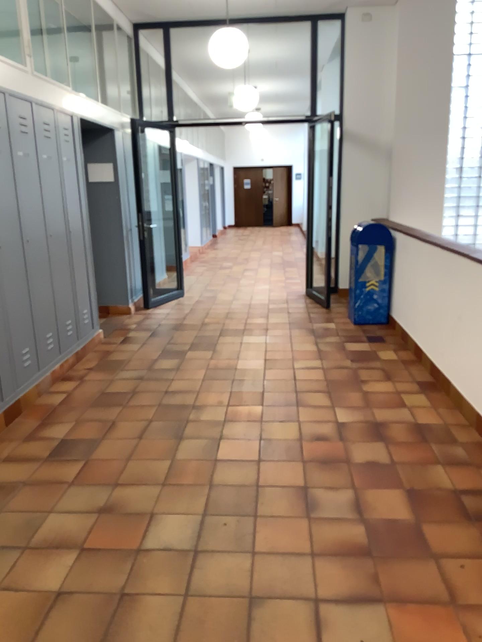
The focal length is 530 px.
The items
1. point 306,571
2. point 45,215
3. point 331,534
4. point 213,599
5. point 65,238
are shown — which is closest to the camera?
point 213,599

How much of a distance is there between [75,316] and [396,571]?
3.57m

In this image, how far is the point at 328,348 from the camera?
4.95 meters

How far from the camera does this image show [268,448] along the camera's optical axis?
10.2ft

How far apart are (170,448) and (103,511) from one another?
2.18ft

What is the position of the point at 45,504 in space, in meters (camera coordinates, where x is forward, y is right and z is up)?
(2.61, -0.96, -0.94)

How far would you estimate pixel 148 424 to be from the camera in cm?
347

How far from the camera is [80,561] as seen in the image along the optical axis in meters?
2.19

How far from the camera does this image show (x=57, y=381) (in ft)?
13.9

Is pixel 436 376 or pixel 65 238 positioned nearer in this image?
pixel 436 376

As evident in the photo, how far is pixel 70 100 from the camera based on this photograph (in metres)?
4.55

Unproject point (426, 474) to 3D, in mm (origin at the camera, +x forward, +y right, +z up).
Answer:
(2793, 990, -849)

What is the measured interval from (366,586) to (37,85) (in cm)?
399

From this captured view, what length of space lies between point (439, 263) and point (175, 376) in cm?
225

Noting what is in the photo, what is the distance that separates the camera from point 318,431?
332 centimetres

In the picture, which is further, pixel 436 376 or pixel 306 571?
pixel 436 376

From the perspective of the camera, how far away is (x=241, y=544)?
7.47 feet

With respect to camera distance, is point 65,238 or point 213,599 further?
point 65,238

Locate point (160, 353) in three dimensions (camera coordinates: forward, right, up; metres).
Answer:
(4.88, -0.73, -0.37)

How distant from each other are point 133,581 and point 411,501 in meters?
1.35

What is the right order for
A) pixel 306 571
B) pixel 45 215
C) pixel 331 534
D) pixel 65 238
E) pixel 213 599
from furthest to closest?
pixel 65 238 > pixel 45 215 > pixel 331 534 > pixel 306 571 > pixel 213 599

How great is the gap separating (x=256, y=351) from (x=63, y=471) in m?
2.35

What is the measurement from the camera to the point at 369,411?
11.8 ft
